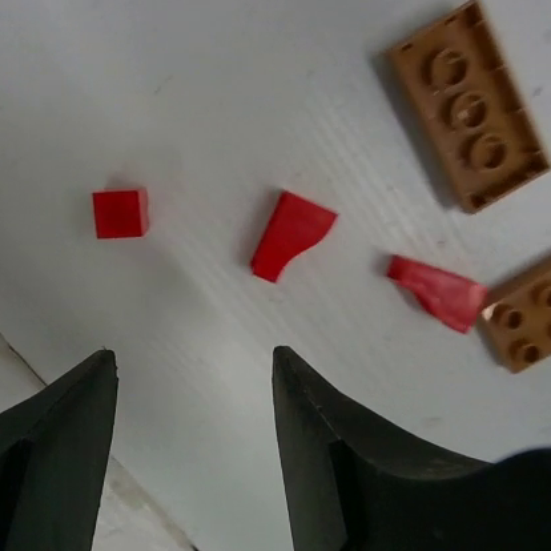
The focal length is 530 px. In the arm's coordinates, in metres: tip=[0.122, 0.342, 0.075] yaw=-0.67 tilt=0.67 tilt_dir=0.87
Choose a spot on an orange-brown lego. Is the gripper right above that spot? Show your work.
Orange-brown lego: pixel (451, 67)
Where the gripper would land: (196, 310)
Error right in the picture ~ 0.088 m
Error up in the picture ~ 0.086 m
Picture right, in the arm's axes = (cos(yaw), sin(yaw)) = (cos(-0.67), sin(-0.67)) = (0.784, -0.621)
Picture up, in the arm's axes = (-sin(yaw), cos(yaw)) = (0.621, 0.784)
Move = error right * picture right + error up * picture up = 0.088 * (0.784, -0.621) + 0.086 * (0.621, 0.784) = (0.122, 0.013) m
New position = tip + move = (0.122, 0.342) + (0.122, 0.013) = (0.244, 0.355) m
Length of the move = sqrt(0.122**2 + 0.013**2) = 0.123 m
Lined up (within 0.02 m)? 0.123 >= 0.02, so no
